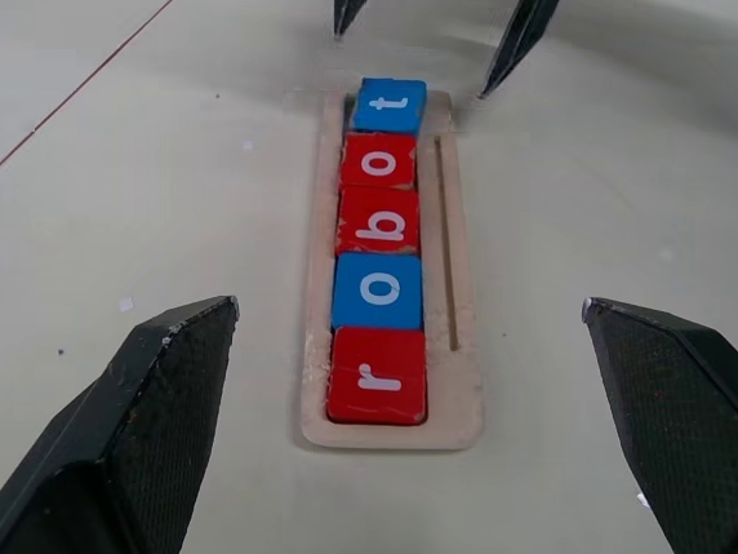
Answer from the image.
**Question:** Tell me how far into the scene the spot at pixel (138, 400) sits, measured from the camera. In cm, please. Answer in a sentence.
**Answer:** As far as I can tell, the spot at pixel (138, 400) is 6.3 cm from the camera.

**Question:** Tell me how far into the scene the spot at pixel (198, 344) sits, measured from the camera. In cm, please. Answer in a sentence.
**Answer:** As far as I can tell, the spot at pixel (198, 344) is 8.1 cm from the camera.

**Question:** Tell me how far into the scene the spot at pixel (185, 377) sits, measured from the camera. In cm, please. Answer in a sentence.
**Answer:** As far as I can tell, the spot at pixel (185, 377) is 7.5 cm from the camera.

**Question:** Tell me how far into the scene the spot at pixel (281, 122) sits, measured from the camera. In cm, please. Answer in a sentence.
**Answer:** As far as I can tell, the spot at pixel (281, 122) is 23.8 cm from the camera.

**Question:** Tell me how far into the scene the spot at pixel (287, 336) sits, measured from the camera. In cm, please. Answer in a sentence.
**Answer:** As far as I can tell, the spot at pixel (287, 336) is 18.1 cm from the camera.

**Question:** Tell me how far into the scene the spot at pixel (418, 342) sits, measured from the camera. In cm, please. Answer in a sentence.
**Answer:** As far as I can tell, the spot at pixel (418, 342) is 17.1 cm from the camera.

**Question:** depth of the spot at pixel (621, 435)
In cm, please. Answer in a sentence.
**Answer:** From the lens, the spot at pixel (621, 435) is about 8.9 cm away.

**Question:** dist the spot at pixel (198, 344) to the spot at pixel (287, 336) in cm? Answer in a sentence.
**Answer:** The segment joining the spot at pixel (198, 344) and the spot at pixel (287, 336) has a length of 10.0 cm.

